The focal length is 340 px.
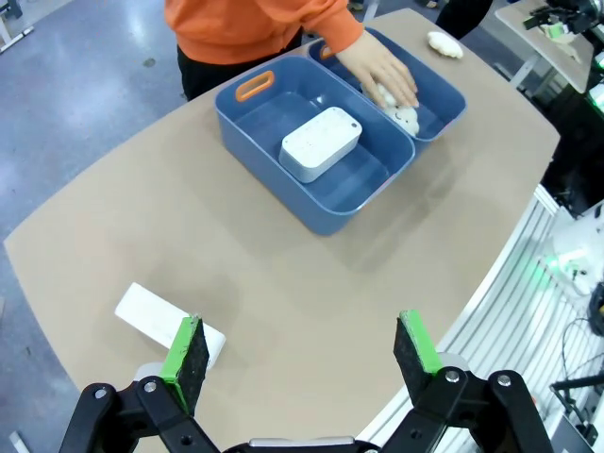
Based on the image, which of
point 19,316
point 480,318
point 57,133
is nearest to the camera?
point 480,318

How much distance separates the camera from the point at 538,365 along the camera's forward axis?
0.637 m

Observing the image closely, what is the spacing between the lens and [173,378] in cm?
9.8

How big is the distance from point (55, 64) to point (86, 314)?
2279 mm

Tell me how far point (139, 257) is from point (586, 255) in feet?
3.266

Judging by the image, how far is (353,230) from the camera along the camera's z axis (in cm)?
53.3

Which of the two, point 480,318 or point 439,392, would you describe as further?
point 480,318

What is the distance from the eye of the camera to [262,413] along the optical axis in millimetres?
410

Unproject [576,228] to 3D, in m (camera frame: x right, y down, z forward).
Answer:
(0.713, -0.007, 0.688)

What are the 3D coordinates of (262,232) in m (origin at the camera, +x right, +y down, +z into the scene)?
(-0.058, 0.001, 0.510)

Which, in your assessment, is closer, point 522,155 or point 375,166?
point 375,166

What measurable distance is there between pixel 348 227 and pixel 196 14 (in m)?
0.486

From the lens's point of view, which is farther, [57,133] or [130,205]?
[57,133]

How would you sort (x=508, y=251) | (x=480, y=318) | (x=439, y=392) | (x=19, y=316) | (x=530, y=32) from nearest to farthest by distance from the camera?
1. (x=439, y=392)
2. (x=480, y=318)
3. (x=508, y=251)
4. (x=19, y=316)
5. (x=530, y=32)

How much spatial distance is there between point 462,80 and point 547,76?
2.465 meters

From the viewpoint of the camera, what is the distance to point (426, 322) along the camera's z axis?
1.618ft

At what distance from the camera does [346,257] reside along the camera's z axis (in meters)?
0.515

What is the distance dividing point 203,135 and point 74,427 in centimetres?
55.0

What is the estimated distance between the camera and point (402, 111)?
1.898 feet

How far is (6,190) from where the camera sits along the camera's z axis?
52.85 inches

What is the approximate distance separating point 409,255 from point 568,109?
5.634 ft

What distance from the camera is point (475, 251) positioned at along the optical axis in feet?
1.825

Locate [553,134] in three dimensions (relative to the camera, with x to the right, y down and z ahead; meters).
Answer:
(0.703, -0.271, 0.747)
